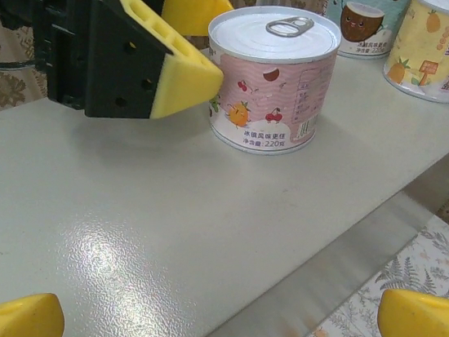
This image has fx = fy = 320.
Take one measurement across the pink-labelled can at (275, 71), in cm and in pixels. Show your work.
Physical size ~ 9.5 cm
Edge pixels: (275, 6), (275, 153)
Apparent size = 153 - 6 = 147 px
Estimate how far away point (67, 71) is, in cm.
15.8
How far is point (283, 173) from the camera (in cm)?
19.0
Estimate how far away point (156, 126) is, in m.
0.217
